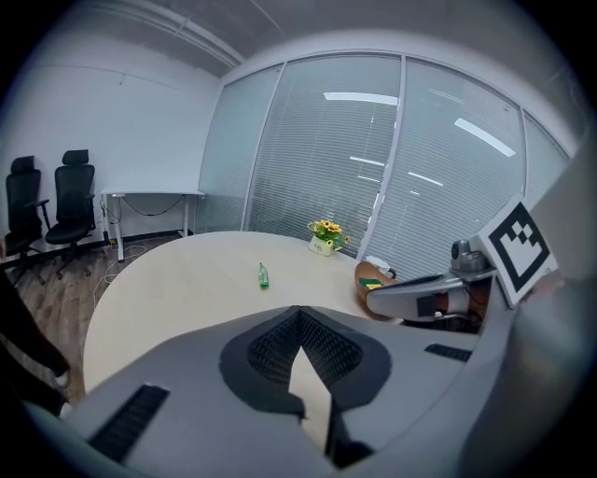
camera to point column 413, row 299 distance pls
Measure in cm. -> 10
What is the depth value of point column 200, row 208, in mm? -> 1685
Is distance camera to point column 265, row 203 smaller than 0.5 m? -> No
